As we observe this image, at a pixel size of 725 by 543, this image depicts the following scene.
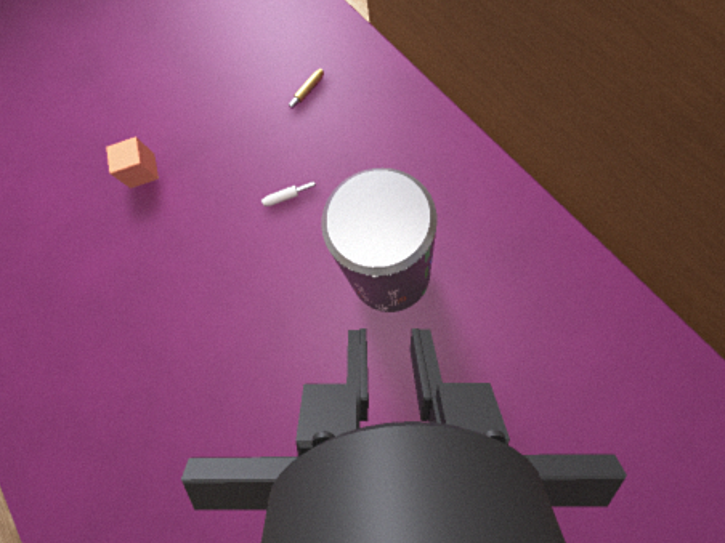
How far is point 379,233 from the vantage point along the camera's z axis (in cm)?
22.7

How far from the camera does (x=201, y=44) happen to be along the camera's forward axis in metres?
0.442

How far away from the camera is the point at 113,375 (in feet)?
1.152

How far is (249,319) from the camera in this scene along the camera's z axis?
1.149 feet

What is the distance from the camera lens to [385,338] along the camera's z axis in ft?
1.089

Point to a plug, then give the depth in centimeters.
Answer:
(286,194), 36.9 centimeters

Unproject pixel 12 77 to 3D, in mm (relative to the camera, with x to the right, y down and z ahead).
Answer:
(-398, -219, 463)

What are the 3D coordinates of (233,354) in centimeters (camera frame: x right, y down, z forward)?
(-11.0, 7.1, 34.3)

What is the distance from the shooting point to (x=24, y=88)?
1.496ft

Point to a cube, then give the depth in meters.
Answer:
(132,162), 0.374 meters

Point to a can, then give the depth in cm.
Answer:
(382,236), 22.6 cm

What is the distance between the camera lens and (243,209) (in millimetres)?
381

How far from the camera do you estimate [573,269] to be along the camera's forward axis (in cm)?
32.9
